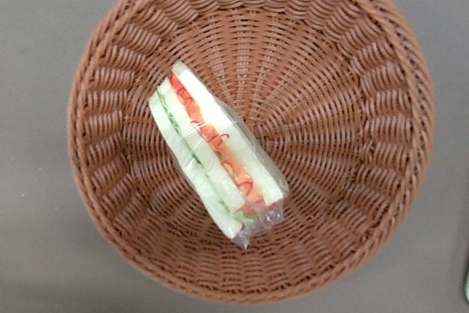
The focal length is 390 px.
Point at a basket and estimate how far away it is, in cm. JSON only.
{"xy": [127, 203], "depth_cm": 36.4}
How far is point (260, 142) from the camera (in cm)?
34.9
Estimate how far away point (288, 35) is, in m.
0.319
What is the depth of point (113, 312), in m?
0.438
